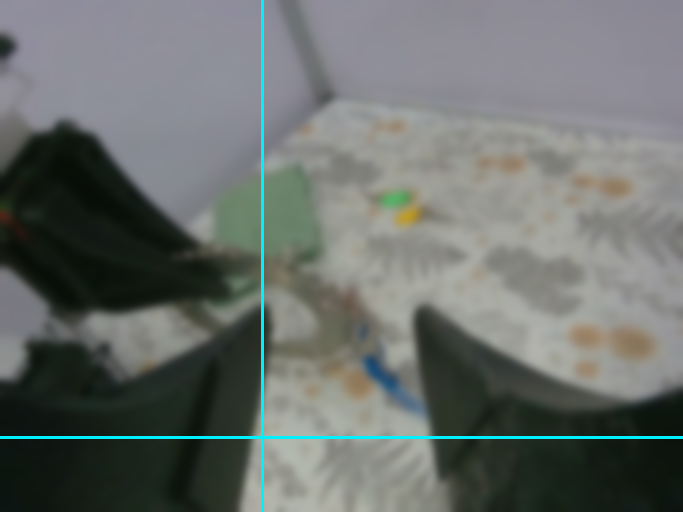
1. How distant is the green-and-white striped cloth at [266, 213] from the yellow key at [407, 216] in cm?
approximately 25.6cm
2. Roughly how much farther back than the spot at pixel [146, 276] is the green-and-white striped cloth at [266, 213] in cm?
approximately 48.9cm
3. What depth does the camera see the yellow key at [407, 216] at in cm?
approximately 63.7cm
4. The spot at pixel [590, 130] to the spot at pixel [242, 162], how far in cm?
approximately 67.8cm
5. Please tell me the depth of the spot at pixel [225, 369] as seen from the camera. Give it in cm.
approximately 9.4cm
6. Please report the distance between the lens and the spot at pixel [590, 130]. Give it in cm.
approximately 64.2cm
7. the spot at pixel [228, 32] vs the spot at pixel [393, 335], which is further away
the spot at pixel [228, 32]
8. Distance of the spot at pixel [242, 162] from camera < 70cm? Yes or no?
no
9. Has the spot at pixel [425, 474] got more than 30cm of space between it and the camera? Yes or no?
yes
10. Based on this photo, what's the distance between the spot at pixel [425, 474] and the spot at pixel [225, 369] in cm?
approximately 37.1cm
